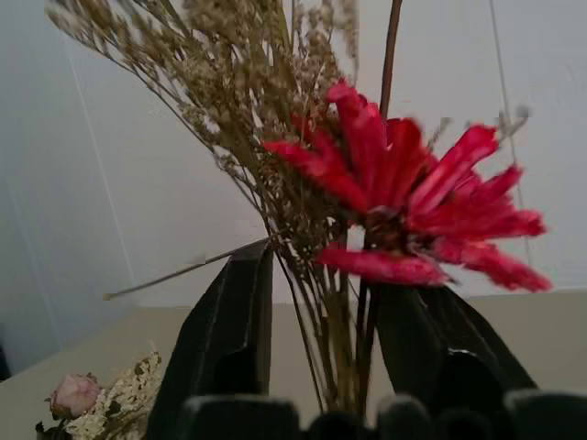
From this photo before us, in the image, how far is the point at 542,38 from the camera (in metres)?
0.430

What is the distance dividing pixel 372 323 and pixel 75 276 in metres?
1.014

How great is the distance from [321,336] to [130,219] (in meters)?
0.800

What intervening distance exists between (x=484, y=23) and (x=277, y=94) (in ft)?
1.588

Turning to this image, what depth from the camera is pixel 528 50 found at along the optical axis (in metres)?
0.438

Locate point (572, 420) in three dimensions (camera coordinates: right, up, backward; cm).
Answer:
(3.9, -2.7, -4.9)

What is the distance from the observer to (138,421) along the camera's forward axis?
0.359 meters

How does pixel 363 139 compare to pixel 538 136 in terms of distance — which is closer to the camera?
pixel 363 139

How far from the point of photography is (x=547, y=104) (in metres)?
0.443

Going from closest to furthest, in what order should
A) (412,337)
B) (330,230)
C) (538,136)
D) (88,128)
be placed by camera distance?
1. (412,337)
2. (330,230)
3. (538,136)
4. (88,128)

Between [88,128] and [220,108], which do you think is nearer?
[220,108]

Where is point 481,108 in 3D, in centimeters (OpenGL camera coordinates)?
(25.2, 14.5, -47.2)

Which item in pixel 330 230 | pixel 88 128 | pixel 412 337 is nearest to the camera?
pixel 412 337

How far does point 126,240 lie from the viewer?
0.834 m

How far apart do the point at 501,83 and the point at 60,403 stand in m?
0.607

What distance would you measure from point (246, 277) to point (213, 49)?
6.2cm

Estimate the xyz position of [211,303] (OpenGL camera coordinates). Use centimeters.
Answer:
(-1.5, -1.6, -6.9)

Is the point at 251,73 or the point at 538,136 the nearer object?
the point at 251,73

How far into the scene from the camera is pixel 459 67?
0.470 metres

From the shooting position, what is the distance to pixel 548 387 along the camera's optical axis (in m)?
0.311

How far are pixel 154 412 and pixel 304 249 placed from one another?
0.051 meters

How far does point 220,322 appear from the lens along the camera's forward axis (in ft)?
0.214

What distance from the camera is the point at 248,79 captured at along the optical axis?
3.72 inches
